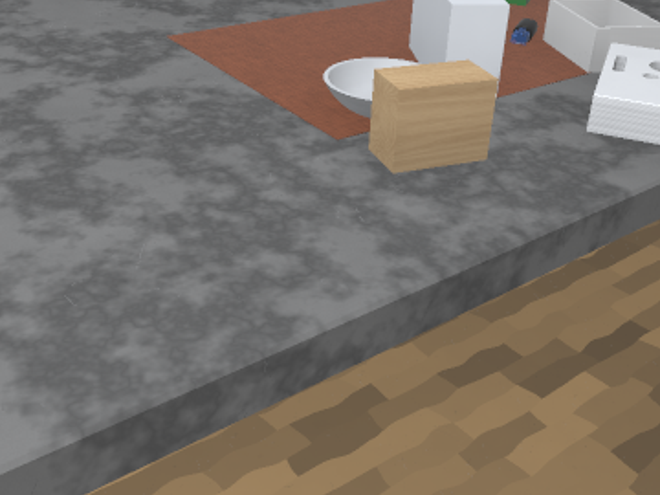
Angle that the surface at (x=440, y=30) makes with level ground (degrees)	89
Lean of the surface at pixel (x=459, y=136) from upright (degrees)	0
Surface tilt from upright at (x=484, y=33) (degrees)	0
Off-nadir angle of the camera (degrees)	58
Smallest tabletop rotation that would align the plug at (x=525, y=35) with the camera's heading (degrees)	21
